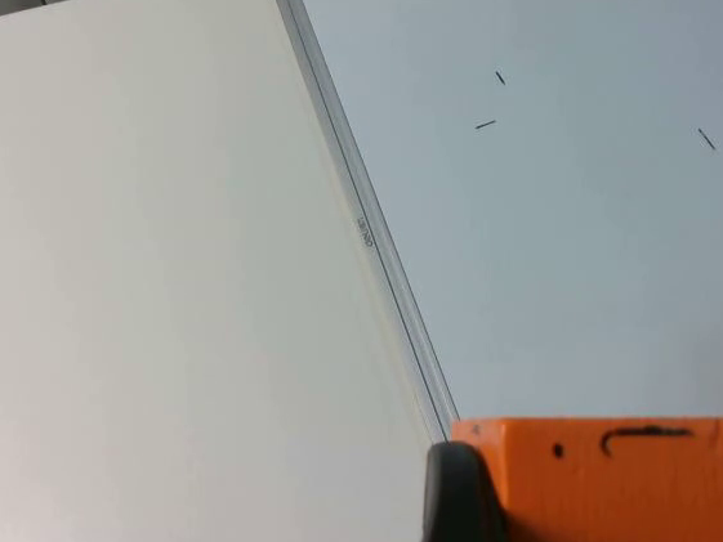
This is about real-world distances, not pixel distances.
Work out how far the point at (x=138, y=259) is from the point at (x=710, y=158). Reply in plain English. The distance of the point at (x=138, y=259) from the point at (x=710, y=158) is about 0.355 m.
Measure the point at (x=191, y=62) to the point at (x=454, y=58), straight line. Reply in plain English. Taking depth into account, the point at (x=191, y=62) and the point at (x=454, y=58) are 0.188 m apart.
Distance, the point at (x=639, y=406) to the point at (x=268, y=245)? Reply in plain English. The segment joining the point at (x=639, y=406) and the point at (x=268, y=245) has a length of 0.230 m.
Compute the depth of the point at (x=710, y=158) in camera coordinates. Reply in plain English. From the lens, the point at (x=710, y=158) is about 0.487 m away.
